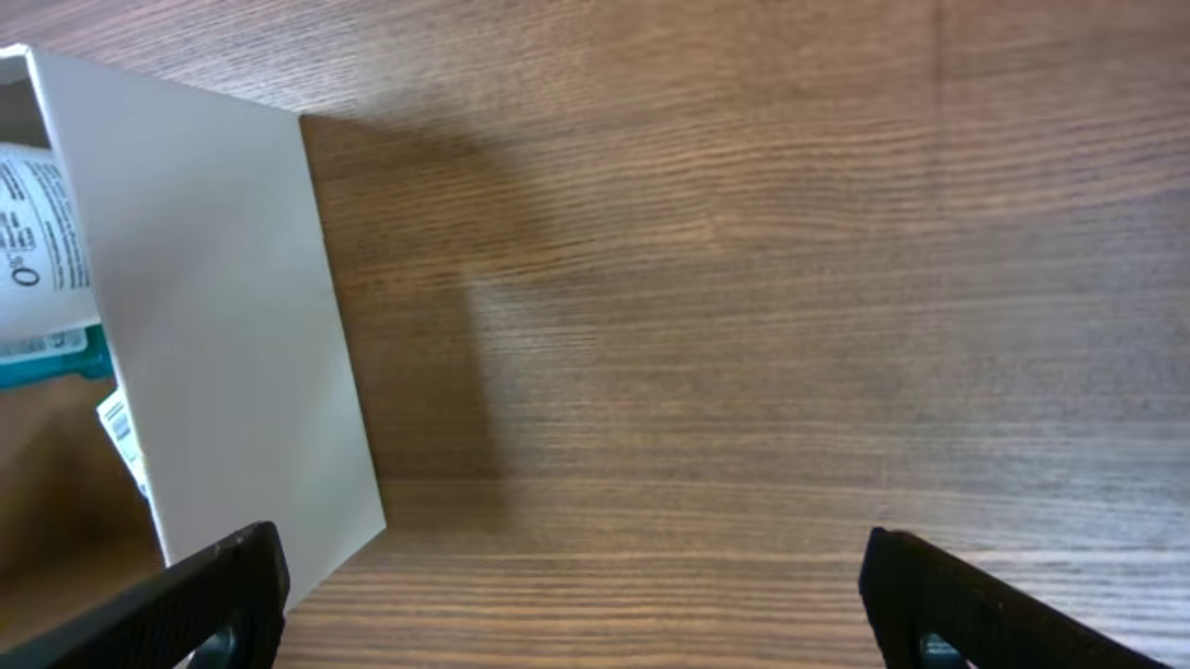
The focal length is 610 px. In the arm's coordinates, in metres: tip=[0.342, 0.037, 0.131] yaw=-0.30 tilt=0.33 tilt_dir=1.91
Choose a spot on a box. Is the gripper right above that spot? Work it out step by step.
Box: pixel (179, 157)
Going straight down, the gripper lands at: (666, 365)
Gap right in the image ≈ -0.150 m
Gap up in the image ≈ 0.073 m
Image right, in the arm's axes = (cos(yaw), sin(yaw)) = (cos(-0.30), sin(-0.30)) = (0.955, -0.296)
Image up, in the arm's axes = (-sin(yaw), cos(yaw)) = (0.296, 0.955)
Move = gap right · image right + gap up · image up = -0.150 · (0.955, -0.296) + 0.073 · (0.296, 0.955) = (-0.122, 0.114) m
Goal = tip + move = (0.342, 0.037) + (-0.122, 0.114) = (0.220, 0.151) m
Distance to move = √((-0.122)² + 0.114²) = 0.167 m
Lined up (within 0.02 m)? 0.167 ≥ 0.02, so no
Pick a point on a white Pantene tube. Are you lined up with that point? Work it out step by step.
White Pantene tube: pixel (47, 300)
Going straight down, the gripper lands at: (666, 365)
Gap right in the image ≈ -0.161 m
Gap up in the image ≈ 0.031 m
Image right, in the arm's axes = (cos(yaw), sin(yaw)) = (cos(-0.30), sin(-0.30)) = (0.955, -0.296)
Image up, in the arm's axes = (-sin(yaw), cos(yaw)) = (0.296, 0.955)
Move = gap right · image right + gap up · image up = -0.161 · (0.955, -0.296) + 0.031 · (0.296, 0.955) = (-0.145, 0.077) m
Goal = tip + move = (0.342, 0.037) + (-0.145, 0.077) = (0.197, 0.114) m
Distance to move = √((-0.145)² + 0.077²) = 0.164 m
Lined up (within 0.02 m)? 0.164 ≥ 0.02, so no
